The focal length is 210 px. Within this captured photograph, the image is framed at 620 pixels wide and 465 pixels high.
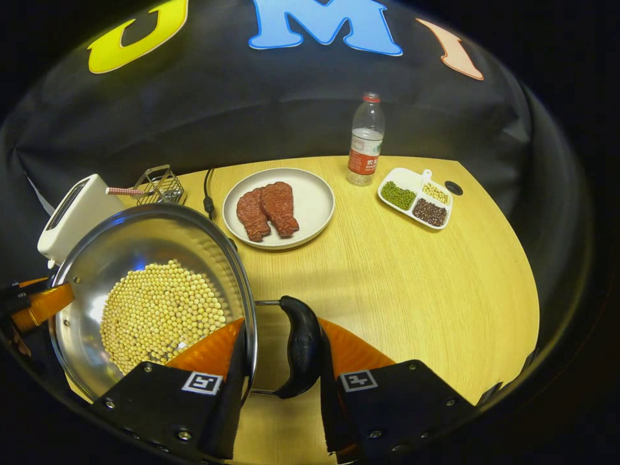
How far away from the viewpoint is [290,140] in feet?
1.51

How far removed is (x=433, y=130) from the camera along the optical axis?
435 millimetres

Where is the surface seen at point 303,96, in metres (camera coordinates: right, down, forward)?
(0.001, -0.332, 0.357)

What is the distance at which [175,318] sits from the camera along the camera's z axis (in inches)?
6.11

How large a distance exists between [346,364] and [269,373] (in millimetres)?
200

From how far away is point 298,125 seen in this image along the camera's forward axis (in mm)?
425

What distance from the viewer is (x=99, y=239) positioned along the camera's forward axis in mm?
149

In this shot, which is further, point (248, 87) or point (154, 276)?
point (248, 87)

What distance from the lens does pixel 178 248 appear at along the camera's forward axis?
7.46 inches

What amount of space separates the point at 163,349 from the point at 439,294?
37.4cm

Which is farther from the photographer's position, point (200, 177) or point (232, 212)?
point (200, 177)

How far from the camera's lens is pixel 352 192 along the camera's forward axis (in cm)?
42.0

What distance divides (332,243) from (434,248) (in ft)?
0.62

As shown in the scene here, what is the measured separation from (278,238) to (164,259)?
0.19m

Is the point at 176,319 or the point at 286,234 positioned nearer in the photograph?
the point at 176,319

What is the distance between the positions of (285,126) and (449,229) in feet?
1.43

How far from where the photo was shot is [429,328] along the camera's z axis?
0.24 m

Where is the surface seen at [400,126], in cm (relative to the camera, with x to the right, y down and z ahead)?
(24.7, -30.7, 43.6)

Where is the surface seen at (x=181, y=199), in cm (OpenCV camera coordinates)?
(-28.4, -8.8, 39.4)

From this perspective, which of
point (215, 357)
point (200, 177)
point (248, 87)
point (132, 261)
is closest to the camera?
point (215, 357)

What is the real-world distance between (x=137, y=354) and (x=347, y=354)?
8.28 inches

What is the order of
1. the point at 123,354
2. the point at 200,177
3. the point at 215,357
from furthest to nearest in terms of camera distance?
the point at 200,177
the point at 123,354
the point at 215,357

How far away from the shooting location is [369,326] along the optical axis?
0.825 feet
